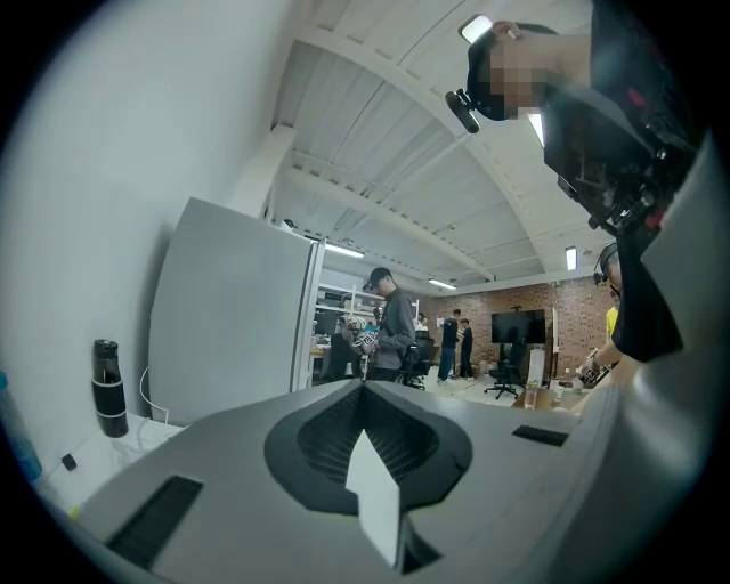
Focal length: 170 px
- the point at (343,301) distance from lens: 3.84 meters.
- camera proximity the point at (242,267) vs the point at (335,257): The point at (242,267).
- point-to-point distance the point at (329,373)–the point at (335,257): 2.79 meters.
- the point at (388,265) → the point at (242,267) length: 4.02 meters.
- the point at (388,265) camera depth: 4.35 meters.
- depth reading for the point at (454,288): 4.58 meters.
